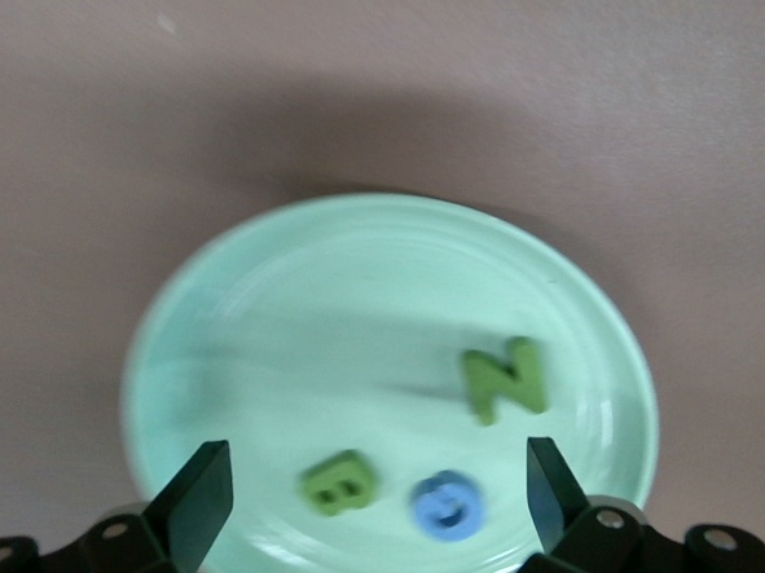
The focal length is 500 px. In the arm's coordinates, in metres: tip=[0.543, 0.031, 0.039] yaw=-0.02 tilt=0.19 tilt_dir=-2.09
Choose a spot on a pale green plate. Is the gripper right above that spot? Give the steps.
Pale green plate: at (307, 340)
Going straight down, the gripper lands at: (393, 383)
Error right in the image ≈ -0.034 m
Error up in the image ≈ 0.018 m
Image right, in the arm's axes = (cos(yaw), sin(yaw)) = (cos(-0.02), sin(-0.02)) = (1.000, -0.020)
Image up, in the arm's axes = (-sin(yaw), cos(yaw)) = (0.020, 1.000)
Move = error right × image right + error up × image up = -0.034 × (1.000, -0.020) + 0.018 × (0.020, 1.000) = (-0.034, 0.019) m
New position = tip + move = (0.543, 0.031) + (-0.034, 0.019) = (0.509, 0.050) m
Distance to move = √((-0.034)² + 0.019²) = 0.039 m
Lined up (within 0.02 m)? 0.039 ≥ 0.02, so no
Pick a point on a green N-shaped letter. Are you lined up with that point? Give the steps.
Green N-shaped letter: at (491, 379)
Going straight down, the gripper lands at: (393, 383)
Error right in the image ≈ 0.039 m
Error up in the image ≈ 0.006 m
Image right, in the arm's axes = (cos(yaw), sin(yaw)) = (cos(-0.02), sin(-0.02)) = (1.000, -0.020)
Image up, in the arm's axes = (-sin(yaw), cos(yaw)) = (0.020, 1.000)
Move = error right × image right + error up × image up = 0.039 × (1.000, -0.020) + 0.006 × (0.020, 1.000) = (0.039, 0.005) m
New position = tip + move = (0.543, 0.031) + (0.039, 0.005) = (0.582, 0.036) m
Distance to move = √(0.039² + 0.005²) = 0.039 m
Lined up (within 0.02 m)? 0.039 ≥ 0.02, so no
